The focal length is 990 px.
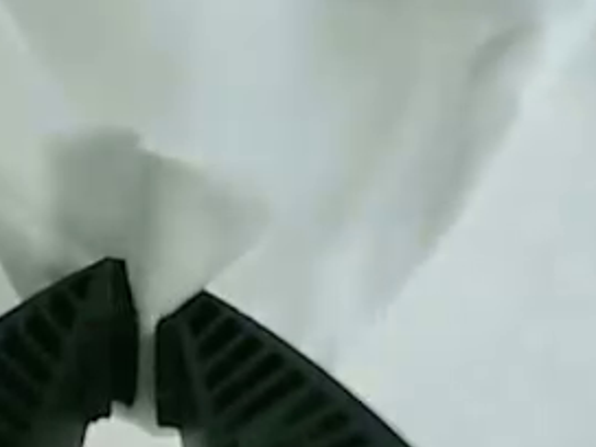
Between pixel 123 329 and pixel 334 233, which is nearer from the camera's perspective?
pixel 123 329

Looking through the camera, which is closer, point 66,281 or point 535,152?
point 66,281

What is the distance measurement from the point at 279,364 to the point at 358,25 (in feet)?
0.217

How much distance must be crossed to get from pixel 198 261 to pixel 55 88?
0.034 meters

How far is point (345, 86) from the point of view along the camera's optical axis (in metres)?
0.159

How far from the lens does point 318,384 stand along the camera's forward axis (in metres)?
0.108

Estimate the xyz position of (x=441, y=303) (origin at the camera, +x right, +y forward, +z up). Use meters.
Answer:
(0.024, 0.171, -0.013)

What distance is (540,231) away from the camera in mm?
173

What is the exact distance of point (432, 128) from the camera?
0.163 m

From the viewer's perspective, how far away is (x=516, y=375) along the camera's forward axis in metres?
0.176

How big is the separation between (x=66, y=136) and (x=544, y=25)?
0.258ft

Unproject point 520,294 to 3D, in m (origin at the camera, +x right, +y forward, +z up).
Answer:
(0.037, 0.174, -0.012)

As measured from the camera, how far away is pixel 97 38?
14.7 cm

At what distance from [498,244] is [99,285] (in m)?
0.075

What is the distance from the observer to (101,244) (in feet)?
0.472

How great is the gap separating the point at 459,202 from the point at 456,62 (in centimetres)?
2.3

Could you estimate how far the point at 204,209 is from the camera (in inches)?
5.95

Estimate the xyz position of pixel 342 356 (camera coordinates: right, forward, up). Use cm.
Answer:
(0.7, 16.8, -2.2)

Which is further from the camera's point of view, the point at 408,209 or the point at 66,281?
the point at 408,209

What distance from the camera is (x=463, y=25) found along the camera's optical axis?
16.0 cm

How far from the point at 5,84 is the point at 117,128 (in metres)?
0.018
